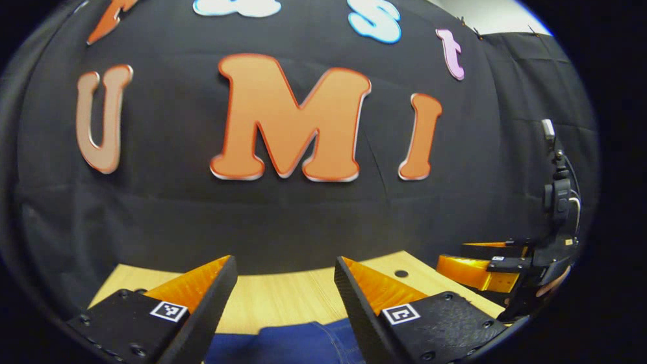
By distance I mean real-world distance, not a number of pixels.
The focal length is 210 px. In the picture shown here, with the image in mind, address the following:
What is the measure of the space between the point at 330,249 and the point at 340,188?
24.2 centimetres

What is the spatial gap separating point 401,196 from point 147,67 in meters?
0.835

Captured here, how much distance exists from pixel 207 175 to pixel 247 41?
0.387 metres

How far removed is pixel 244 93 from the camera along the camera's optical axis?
1.298 ft

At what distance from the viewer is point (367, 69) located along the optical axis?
492 mm

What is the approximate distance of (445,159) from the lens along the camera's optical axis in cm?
63.3

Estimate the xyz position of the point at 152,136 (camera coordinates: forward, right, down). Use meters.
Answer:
(0.353, -0.393, -0.118)

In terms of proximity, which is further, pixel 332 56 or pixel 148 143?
pixel 332 56

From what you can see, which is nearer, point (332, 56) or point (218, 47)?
point (218, 47)

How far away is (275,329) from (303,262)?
281mm

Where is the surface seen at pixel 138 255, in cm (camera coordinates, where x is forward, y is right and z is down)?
(43.7, -58.9, 29.3)

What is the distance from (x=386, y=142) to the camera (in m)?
0.574

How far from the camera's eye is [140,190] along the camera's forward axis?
38.1 cm

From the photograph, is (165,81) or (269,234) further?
(269,234)

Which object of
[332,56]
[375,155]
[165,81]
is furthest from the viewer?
[375,155]

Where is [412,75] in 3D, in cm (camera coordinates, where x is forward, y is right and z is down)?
(52.7, 29.6, -36.5)

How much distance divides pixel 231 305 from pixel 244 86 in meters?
0.664

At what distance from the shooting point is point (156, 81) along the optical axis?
1.020 ft

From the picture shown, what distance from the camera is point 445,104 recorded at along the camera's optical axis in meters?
0.578

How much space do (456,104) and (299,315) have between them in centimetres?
91.5

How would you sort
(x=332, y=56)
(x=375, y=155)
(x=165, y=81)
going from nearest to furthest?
1. (x=165, y=81)
2. (x=332, y=56)
3. (x=375, y=155)

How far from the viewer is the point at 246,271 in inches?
23.16

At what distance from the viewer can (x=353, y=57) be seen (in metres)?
0.472
